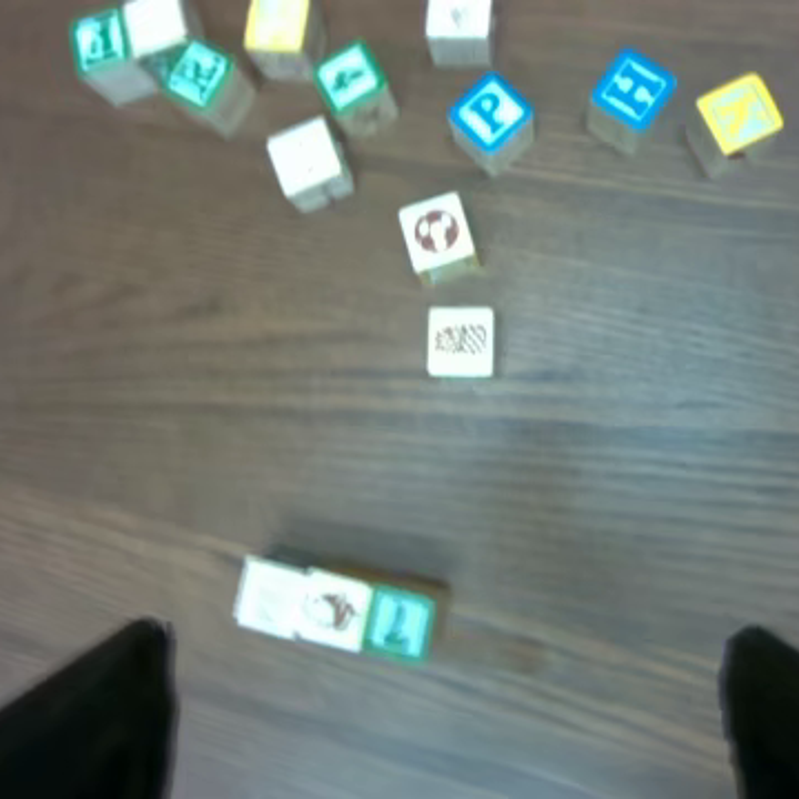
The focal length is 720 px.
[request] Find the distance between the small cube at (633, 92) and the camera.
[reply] approximately 0.329 m
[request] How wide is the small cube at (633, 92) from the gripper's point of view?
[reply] approximately 0.031 m
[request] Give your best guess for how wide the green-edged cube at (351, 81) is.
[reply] approximately 0.031 m
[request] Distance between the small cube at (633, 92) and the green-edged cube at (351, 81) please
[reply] approximately 0.134 m
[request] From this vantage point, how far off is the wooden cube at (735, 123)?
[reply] approximately 0.323 m
